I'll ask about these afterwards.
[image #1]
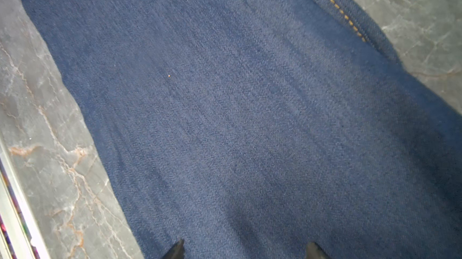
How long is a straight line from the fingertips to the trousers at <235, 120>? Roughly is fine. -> 0.08 metres
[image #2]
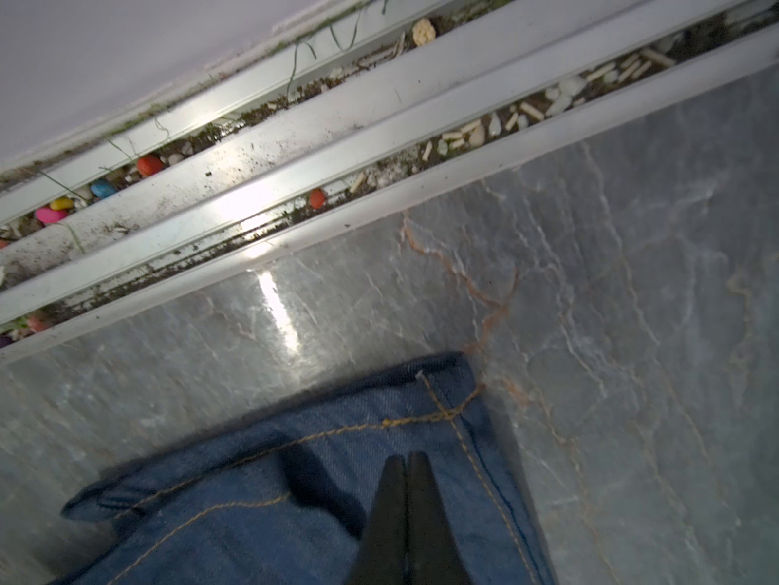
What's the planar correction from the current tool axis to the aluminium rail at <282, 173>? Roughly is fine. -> 0.04 metres left, 0.07 metres up
